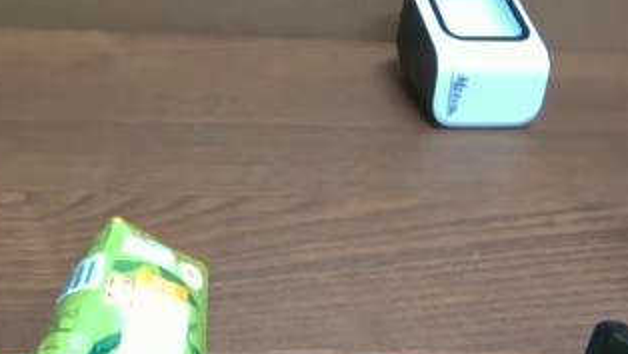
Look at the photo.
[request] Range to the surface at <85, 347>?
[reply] approx. 24 centimeters
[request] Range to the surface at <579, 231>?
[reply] approx. 43 centimeters
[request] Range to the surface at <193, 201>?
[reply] approx. 40 centimeters
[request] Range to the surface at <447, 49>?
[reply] approx. 49 centimeters
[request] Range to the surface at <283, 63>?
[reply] approx. 58 centimeters
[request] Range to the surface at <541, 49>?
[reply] approx. 51 centimeters
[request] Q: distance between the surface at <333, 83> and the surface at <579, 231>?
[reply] approx. 23 centimeters
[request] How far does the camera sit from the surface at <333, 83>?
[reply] approx. 56 centimeters
